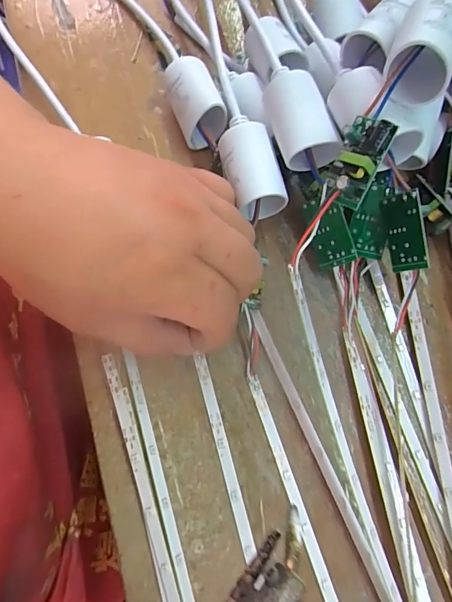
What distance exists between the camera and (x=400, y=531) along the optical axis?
20.0cm

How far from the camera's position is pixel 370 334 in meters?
0.23

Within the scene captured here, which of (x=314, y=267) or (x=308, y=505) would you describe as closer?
(x=308, y=505)

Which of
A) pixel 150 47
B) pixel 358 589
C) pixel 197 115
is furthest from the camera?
pixel 150 47

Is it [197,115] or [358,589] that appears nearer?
[358,589]

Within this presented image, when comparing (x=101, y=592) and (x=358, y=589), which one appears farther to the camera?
(x=101, y=592)

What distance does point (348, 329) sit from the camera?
0.741 ft

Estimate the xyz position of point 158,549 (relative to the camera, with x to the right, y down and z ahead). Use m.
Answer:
(-0.031, 0.116, 0.195)

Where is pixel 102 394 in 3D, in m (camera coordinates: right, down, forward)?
(-0.064, 0.049, 0.218)

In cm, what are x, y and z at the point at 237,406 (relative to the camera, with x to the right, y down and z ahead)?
(0.6, 5.5, 21.9)

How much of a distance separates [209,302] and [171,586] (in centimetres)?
13.3

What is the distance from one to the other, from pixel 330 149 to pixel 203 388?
14.0cm

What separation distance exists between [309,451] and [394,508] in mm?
46

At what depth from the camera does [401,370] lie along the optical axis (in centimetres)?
22.5

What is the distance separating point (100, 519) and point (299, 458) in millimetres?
173

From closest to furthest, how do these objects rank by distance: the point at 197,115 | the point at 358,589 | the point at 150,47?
the point at 358,589 < the point at 197,115 < the point at 150,47

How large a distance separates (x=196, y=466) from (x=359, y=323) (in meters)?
0.11

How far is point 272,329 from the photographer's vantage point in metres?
0.23

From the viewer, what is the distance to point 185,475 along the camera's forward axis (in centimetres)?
20.9

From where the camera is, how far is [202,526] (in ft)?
0.67

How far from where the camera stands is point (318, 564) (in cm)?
20.0

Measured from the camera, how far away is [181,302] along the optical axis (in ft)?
0.52

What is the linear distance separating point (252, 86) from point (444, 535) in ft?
0.84
